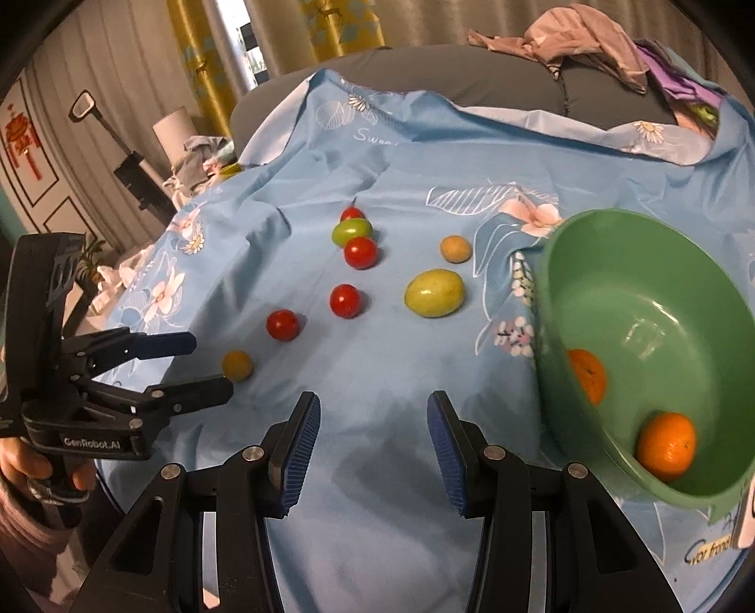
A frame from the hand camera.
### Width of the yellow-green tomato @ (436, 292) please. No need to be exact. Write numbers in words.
forty-six millimetres

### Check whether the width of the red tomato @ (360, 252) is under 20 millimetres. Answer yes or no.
no

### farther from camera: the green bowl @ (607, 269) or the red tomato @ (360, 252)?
the red tomato

